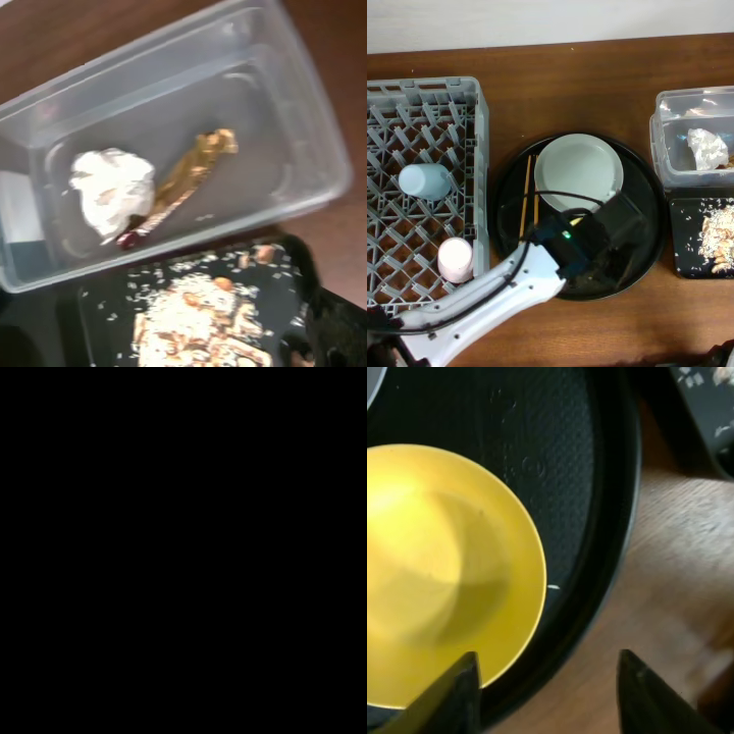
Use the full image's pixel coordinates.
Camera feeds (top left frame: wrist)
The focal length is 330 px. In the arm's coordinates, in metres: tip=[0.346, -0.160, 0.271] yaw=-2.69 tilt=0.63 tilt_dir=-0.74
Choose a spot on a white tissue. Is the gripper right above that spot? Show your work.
White tissue: pixel (112, 187)
Spot straight below the gripper: (214, 252)
Offset right in the image ≈ -0.100 m
Offset up in the image ≈ 0.067 m
Image right, in the arm's axes = (cos(yaw), sin(yaw)) = (cos(-2.69), sin(-2.69)) = (-0.900, -0.436)
Image up, in the arm's axes = (-sin(yaw), cos(yaw)) = (0.436, -0.900)
Move = offset right · image right + offset up · image up = -0.100 · (-0.900, -0.436) + 0.067 · (0.436, -0.900) = (0.119, -0.017) m
Target = tip + move = (0.346, -0.160) + (0.119, -0.017) = (0.465, -0.177) m
Length of the move = √(0.119² + (-0.017)²) = 0.120 m
Lined up (within 0.02 m)? 0.120 ≥ 0.02, so no
